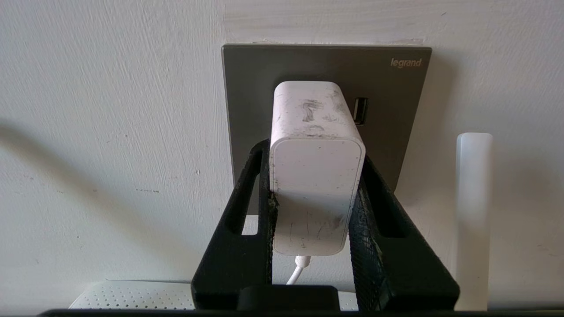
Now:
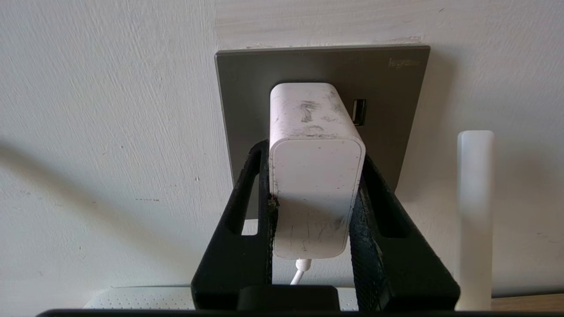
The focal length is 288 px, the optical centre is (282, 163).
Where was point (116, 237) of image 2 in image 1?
[115, 228]
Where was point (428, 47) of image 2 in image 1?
[430, 49]
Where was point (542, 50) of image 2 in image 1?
[542, 58]
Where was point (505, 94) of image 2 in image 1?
[505, 100]
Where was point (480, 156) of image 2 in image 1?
[478, 157]
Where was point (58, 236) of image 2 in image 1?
[57, 223]
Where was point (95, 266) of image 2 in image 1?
[91, 257]
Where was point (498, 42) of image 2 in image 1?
[498, 48]
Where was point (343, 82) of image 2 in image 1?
[345, 81]
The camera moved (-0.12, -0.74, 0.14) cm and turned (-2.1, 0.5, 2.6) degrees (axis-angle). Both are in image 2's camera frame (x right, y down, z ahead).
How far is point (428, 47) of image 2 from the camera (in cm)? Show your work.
Same point in image 1: (430, 49)
Lens distortion: small
Corrected for the turn = (430, 49) rotated by (2.1, -0.5, -2.6) degrees = (424, 30)
Disparity in y = 30 - 47 = -17 px
Pixels from centre = 30 - 163 = -133 px
Depth = (focal length * move down - pixels from centre * move ahead) / disparity = (288 * (-0.74) - (-133) * 0.14) / (-17) = (-213.12 - (-18.62)) / (-17) = -194.5 / (-17) = 11.4 cm
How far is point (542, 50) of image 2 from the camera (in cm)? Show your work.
Same point in image 1: (542, 58)
Lens distortion: small
Corrected for the turn = (542, 58) rotated by (2.1, -0.5, -2.6) degrees = (536, 35)
Disparity in y = 35 - 50 = -15 px
Pixels from centre = 35 - 163 = -128 px
Depth = (focal length * move down - pixels from centre * move ahead) / disparity = (288 * (-0.74) - (-128) * 0.14) / (-15) = (-213.12 - (-17.92)) / (-15) = -195.2 / (-15) = 13.0 cm
